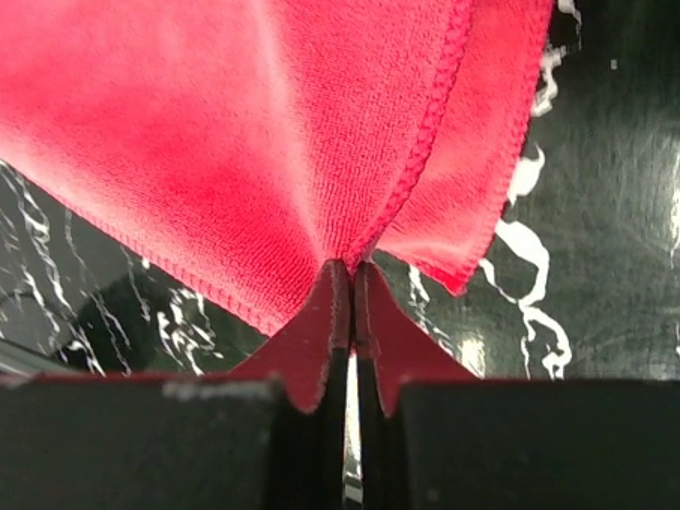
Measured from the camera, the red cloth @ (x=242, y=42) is 0.181 m away.
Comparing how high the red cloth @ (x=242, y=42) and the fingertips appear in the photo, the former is higher.
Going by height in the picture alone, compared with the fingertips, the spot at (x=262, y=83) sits higher.
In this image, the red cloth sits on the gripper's left.
